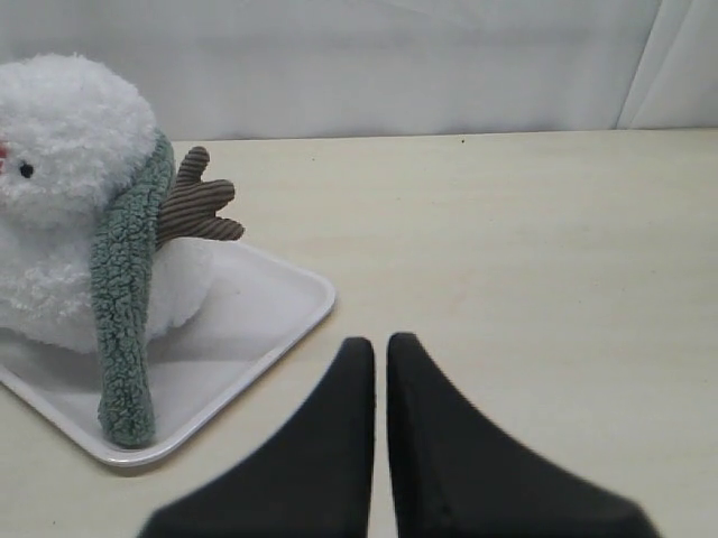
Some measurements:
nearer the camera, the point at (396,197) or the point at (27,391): The point at (27,391).
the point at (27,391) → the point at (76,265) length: 9.8 cm.
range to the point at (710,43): 64.9 cm.
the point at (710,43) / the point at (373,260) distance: 50.1 cm.
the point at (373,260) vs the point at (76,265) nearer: The point at (76,265).
